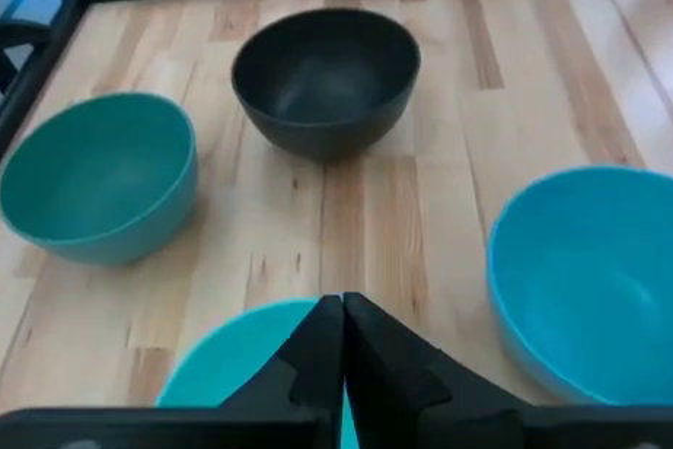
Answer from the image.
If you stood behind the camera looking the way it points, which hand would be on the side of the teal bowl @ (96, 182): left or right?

left

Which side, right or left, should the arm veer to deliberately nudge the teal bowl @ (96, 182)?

left

